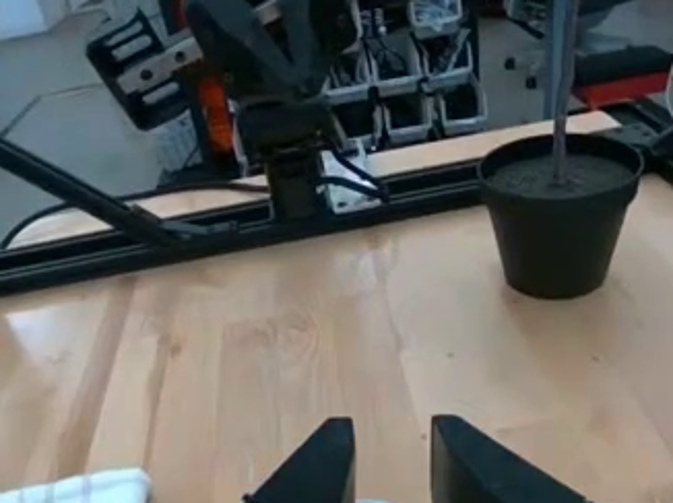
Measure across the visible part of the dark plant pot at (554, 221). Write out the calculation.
True size ≈ 9.6 cm
Opposite edges: (490, 216), (624, 216)
Size in the image = 624 − 490 = 134 px
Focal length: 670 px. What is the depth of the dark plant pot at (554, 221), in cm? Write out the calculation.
Depth = focal length × true size ÷ size in the image = 670 × 9.6 ÷ 134 = 48.0 cm
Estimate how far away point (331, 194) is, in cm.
70.6
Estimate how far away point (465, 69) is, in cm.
237.3
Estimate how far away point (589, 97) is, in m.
2.732
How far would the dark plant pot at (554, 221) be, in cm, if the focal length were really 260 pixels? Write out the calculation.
Depth = focal length × true size ÷ size in the image = 260 × 9.6 ÷ 134 = 18.6 cm
